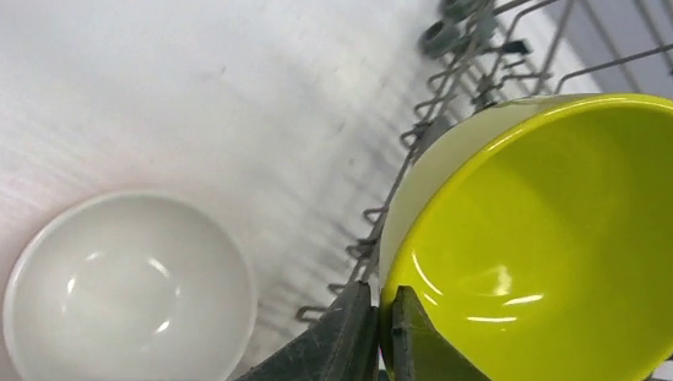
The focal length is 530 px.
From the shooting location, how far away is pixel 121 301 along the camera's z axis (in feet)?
1.041

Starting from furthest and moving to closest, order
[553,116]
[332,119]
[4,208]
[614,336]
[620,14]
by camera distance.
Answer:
[620,14] > [332,119] > [4,208] > [614,336] > [553,116]

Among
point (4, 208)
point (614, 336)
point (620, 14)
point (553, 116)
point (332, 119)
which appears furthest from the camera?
point (620, 14)

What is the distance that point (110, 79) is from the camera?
0.328 metres

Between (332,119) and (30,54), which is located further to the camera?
(332,119)

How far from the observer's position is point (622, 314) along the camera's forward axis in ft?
0.554

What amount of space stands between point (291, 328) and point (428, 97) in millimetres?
236

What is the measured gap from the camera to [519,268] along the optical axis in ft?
0.603

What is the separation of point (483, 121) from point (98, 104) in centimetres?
25.7

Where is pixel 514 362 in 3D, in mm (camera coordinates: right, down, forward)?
(61, 59, 173)

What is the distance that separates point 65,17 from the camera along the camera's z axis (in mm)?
319

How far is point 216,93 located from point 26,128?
109 mm

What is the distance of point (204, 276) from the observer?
333mm

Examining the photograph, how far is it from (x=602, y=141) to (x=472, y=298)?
0.070m

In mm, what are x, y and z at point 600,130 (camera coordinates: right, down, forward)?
(77, -18, 148)

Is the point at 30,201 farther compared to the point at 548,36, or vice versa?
the point at 548,36

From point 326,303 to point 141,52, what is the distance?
202mm

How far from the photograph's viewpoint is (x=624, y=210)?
0.165 m

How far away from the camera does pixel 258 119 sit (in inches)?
14.86

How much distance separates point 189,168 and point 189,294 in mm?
79

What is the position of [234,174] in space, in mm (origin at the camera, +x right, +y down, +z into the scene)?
(-66, -10, 364)

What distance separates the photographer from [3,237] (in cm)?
29.1

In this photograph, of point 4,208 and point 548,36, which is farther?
point 548,36
